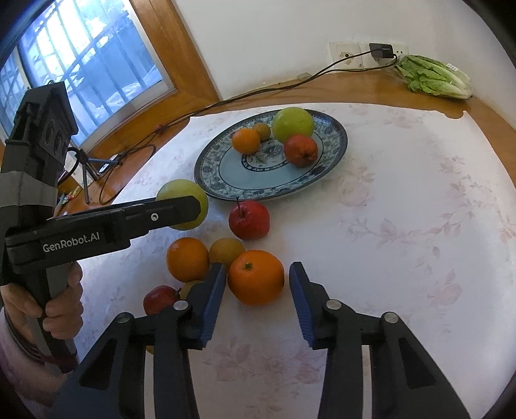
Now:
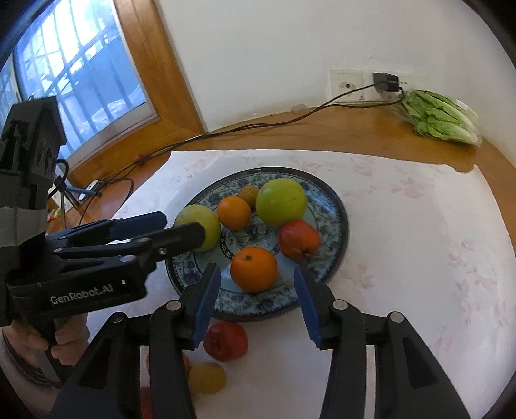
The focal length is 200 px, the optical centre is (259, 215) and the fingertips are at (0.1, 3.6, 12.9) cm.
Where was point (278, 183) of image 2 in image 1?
[289, 110]
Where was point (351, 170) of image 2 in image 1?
[349, 112]
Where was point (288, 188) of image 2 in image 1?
[298, 113]
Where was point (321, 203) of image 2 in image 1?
[325, 127]
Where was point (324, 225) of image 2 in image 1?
[328, 141]
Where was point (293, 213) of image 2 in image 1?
[302, 131]
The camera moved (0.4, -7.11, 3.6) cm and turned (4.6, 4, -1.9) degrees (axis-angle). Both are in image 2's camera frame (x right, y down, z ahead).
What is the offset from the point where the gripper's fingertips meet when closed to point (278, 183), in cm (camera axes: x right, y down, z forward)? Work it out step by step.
Same point in image 1: (289, 110)
Lens distortion: too large to triangulate
Depth: about 17.0 cm
Right of the camera = (x - centre x) * depth / focal length = (278 - 259) * 17.0 / 200 = 1.6 cm
Down from the camera = (y - centre y) * depth / focal length = (183 - 215) * 17.0 / 200 = -2.7 cm
From the fingertips = (right, down, depth) - fingertips = (1.6, -2.7, 17.0) - (0.1, 3.6, 12.9) = (1.5, -6.3, 4.1) cm
Would closing now pinch that exact spot? no
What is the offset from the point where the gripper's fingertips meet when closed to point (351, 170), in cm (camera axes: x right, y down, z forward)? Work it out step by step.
Same point in image 1: (349, 112)
Lens distortion: too large to triangulate
Depth: about 22.9 cm
Right of the camera: about 11.5 cm
Down from the camera: about -5.7 cm
From the fingertips = (right, down, depth) - fingertips = (11.5, -5.7, 22.9) - (0.1, 3.6, 12.9) = (11.4, -9.3, 10.0) cm
Would closing now pinch that exact spot? no
